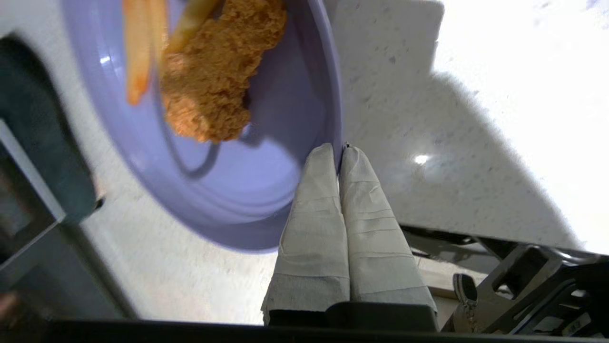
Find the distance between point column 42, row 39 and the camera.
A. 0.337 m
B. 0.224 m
B
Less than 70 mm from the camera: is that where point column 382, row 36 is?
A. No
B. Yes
A
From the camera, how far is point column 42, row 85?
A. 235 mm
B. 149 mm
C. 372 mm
A
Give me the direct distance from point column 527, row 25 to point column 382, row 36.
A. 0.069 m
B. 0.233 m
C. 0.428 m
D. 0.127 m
A
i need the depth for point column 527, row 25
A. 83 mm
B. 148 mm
B
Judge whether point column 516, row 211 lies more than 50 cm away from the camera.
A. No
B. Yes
A
